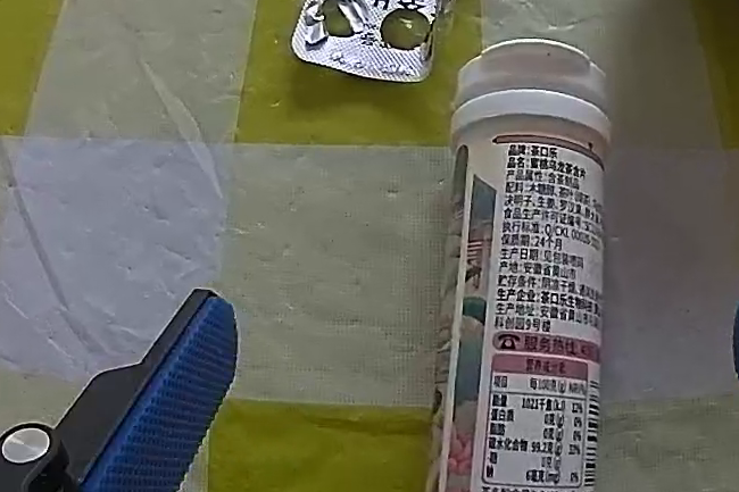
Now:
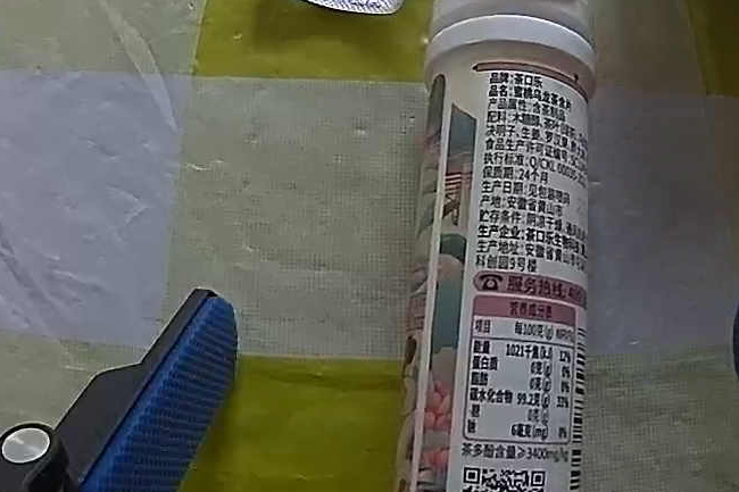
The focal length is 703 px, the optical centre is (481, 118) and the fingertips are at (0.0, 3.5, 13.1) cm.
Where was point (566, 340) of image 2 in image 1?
[578, 393]
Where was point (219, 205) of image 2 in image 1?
[263, 266]
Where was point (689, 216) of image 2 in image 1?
[703, 267]
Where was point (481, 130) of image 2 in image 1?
[500, 200]
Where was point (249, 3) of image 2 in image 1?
[286, 73]
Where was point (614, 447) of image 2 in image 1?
[630, 486]
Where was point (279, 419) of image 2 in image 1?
[318, 460]
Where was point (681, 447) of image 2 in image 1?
[695, 485]
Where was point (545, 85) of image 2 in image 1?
[559, 156]
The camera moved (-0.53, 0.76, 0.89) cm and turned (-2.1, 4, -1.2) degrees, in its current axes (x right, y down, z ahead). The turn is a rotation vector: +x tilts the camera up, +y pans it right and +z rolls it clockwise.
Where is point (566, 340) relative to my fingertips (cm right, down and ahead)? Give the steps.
Same point in image 1: (578, 393)
Lens distortion: noticeable, but triangulation still works here
With the camera's turn undone = (578, 393) rotated by (2.1, -4, 1.2) degrees = (522, 363)
Disparity in x = 522 - 566 = -44 px
Pixels from centre = 522 - 481 = 41 px
Depth = (focal length × move right - pixels from centre × move ahead) / disparity = (703 × (-0.53) - 41 × 0.89) / (-44) = (-372.59 - 36.49) / (-44) = -409.08 / (-44) = 9.3 cm
Right of the camera ≈ 1.2 cm
Down from the camera ≈ 3.1 cm
Offset = (right, down, depth) - fingertips = (1.2, 3.1, 9.3) - (0.0, 3.5, 13.1) = (1.2, -0.4, -3.8) cm
Would closing now pinch that exact spot? maybe
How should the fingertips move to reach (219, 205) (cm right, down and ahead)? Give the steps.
Same point in image 1: (263, 266)
Lens distortion: too large to triangulate
Depth ≈ 12.8 cm
Right of the camera ≈ -5.0 cm
Down from the camera ≈ 1.7 cm
Offset = (right, down, depth) - fingertips = (-5.0, 1.7, 12.8) - (0.0, 3.5, 13.1) = (-5.0, -1.8, -0.3) cm
Would closing now pinch that exact spot? no
